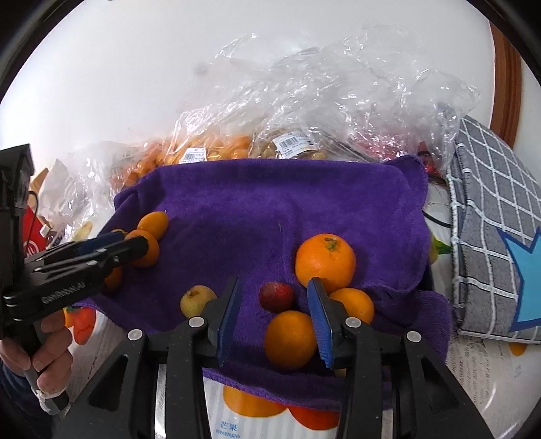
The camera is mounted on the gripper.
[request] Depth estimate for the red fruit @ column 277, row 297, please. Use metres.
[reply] Close to 0.132 metres.
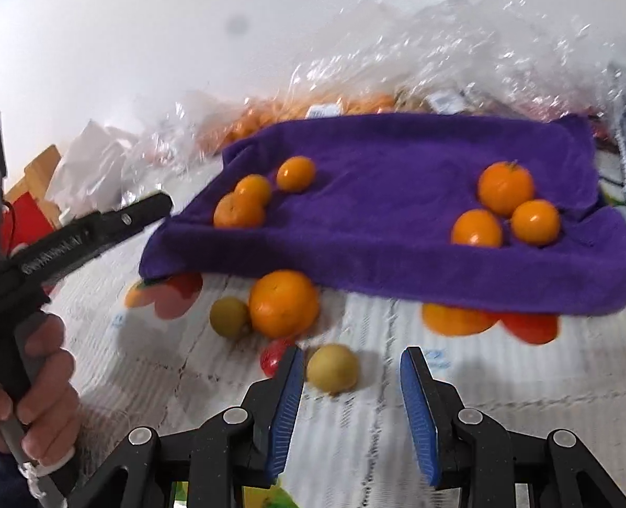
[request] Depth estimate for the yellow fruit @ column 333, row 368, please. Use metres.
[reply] Close to 0.143 metres.
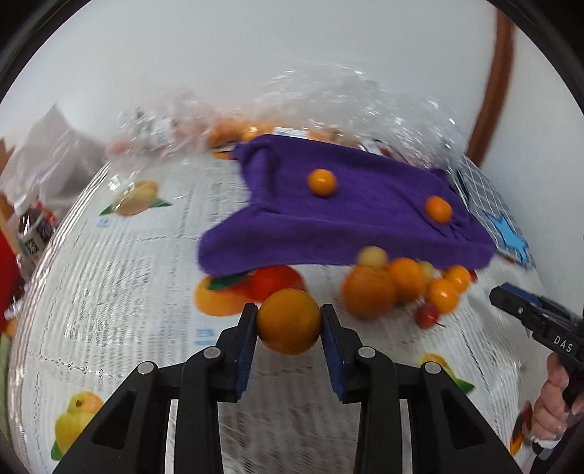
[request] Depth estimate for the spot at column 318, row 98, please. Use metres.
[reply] Close to 0.359 metres.
